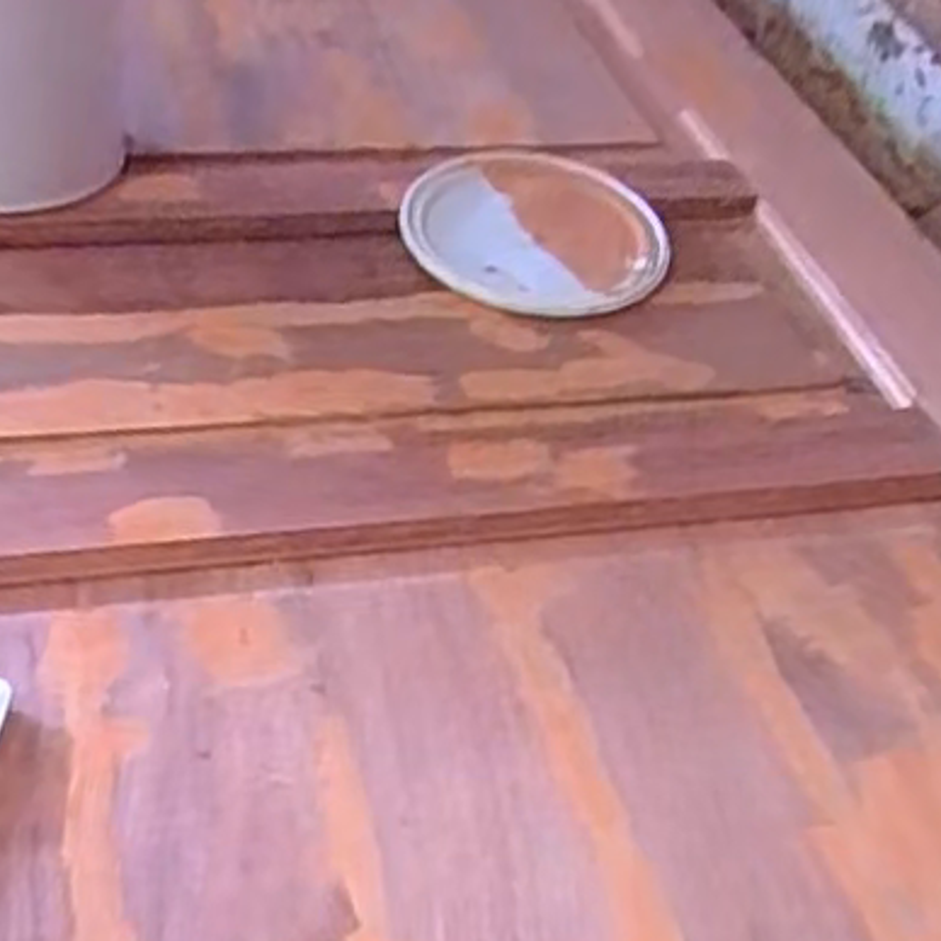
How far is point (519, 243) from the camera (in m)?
0.966
